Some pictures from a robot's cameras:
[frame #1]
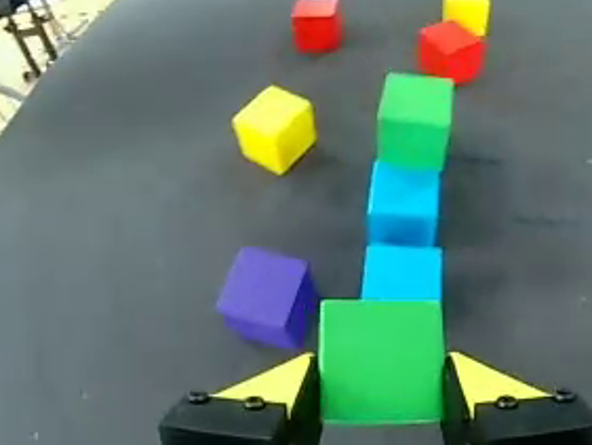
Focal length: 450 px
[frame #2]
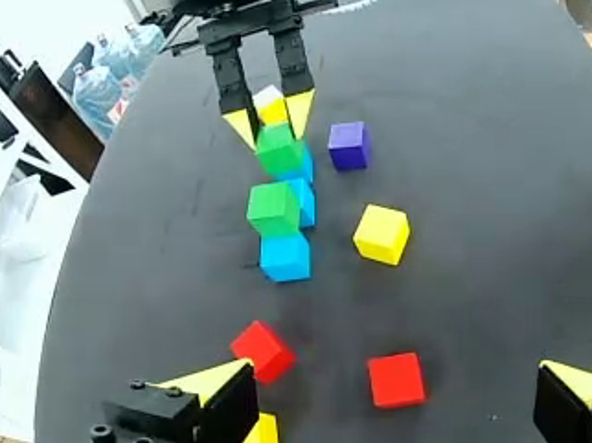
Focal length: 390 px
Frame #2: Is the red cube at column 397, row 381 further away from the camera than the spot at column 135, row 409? yep
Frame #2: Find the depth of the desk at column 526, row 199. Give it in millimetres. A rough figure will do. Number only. 272
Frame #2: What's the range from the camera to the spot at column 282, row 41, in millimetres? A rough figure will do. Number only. 271
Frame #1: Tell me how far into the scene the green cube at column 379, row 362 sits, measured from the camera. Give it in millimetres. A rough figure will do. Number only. 100
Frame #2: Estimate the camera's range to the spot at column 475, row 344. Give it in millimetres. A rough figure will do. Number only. 233
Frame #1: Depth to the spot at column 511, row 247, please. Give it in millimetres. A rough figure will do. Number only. 197
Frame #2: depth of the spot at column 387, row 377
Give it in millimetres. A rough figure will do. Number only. 218
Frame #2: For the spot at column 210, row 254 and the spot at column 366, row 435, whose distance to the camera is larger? spot at column 210, row 254
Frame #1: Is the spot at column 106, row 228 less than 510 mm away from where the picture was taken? yep
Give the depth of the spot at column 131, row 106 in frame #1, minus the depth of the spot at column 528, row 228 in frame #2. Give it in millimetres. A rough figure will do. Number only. 47
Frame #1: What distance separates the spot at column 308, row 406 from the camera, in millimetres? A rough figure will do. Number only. 92
